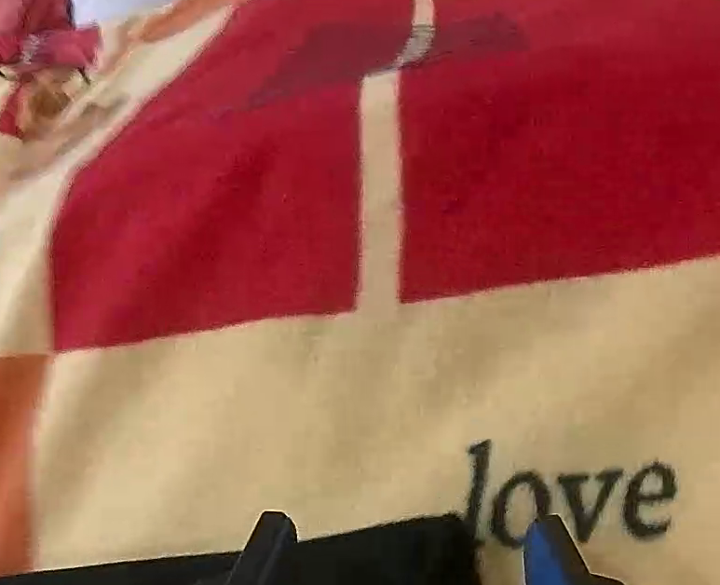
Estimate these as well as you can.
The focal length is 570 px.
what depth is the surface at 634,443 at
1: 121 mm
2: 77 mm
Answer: 1
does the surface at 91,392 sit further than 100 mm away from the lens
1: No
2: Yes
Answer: 2
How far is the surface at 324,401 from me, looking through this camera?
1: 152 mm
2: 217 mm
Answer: 1
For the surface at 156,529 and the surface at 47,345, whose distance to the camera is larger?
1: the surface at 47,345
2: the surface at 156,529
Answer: 1
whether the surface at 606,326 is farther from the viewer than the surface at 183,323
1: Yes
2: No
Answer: 2
